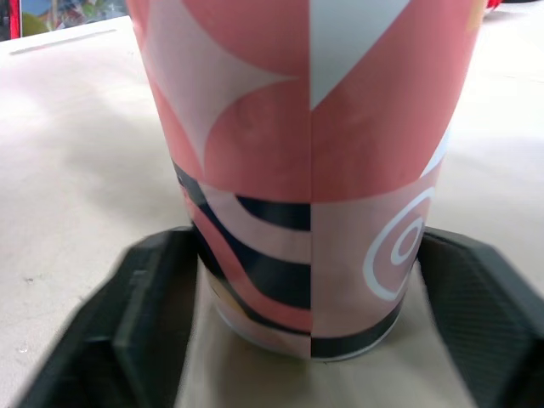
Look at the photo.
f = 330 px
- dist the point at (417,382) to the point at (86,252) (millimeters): 131
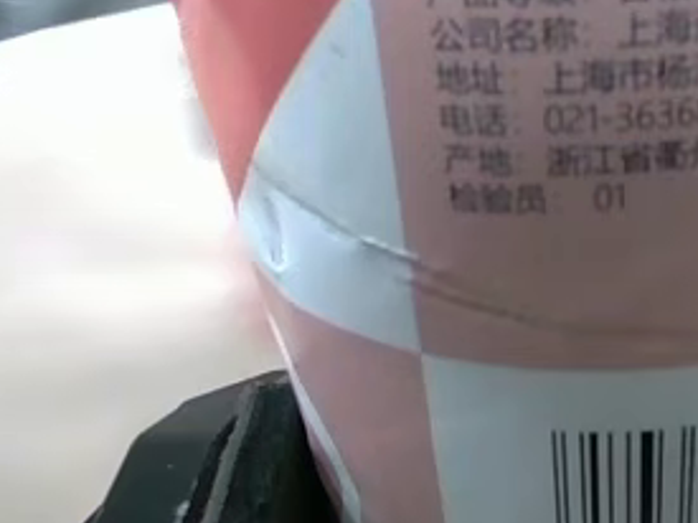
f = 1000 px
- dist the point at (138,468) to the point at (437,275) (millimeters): 28
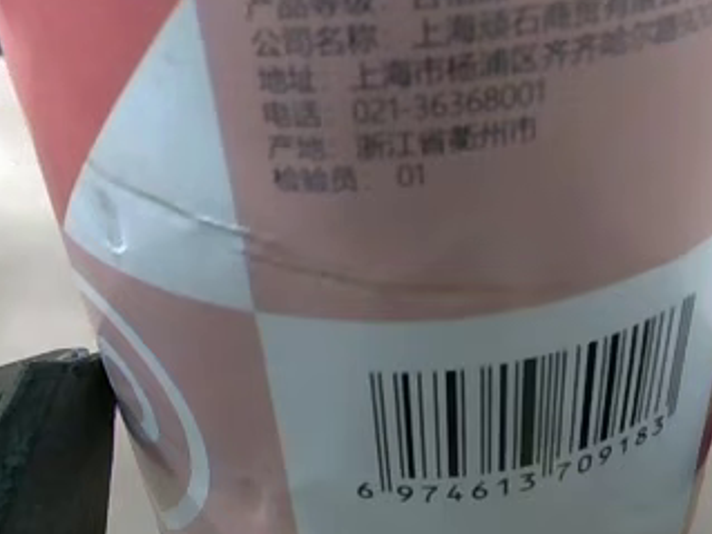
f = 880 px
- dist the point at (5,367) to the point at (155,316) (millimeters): 22
